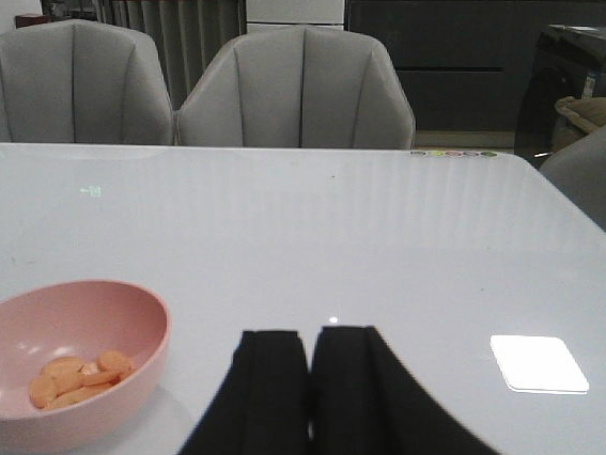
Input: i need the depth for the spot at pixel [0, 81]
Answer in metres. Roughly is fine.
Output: The spot at pixel [0, 81] sits about 1.10 metres away.
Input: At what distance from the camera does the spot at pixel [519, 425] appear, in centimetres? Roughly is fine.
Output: Maybe 34 centimetres.
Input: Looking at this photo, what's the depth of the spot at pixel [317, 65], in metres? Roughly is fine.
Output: Roughly 1.11 metres from the viewpoint.
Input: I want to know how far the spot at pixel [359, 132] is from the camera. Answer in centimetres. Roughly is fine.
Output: Around 107 centimetres.
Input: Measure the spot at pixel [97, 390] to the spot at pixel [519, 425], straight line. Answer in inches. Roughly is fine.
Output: Straight line: 11 inches.
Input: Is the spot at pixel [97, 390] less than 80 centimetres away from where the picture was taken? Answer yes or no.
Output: Yes
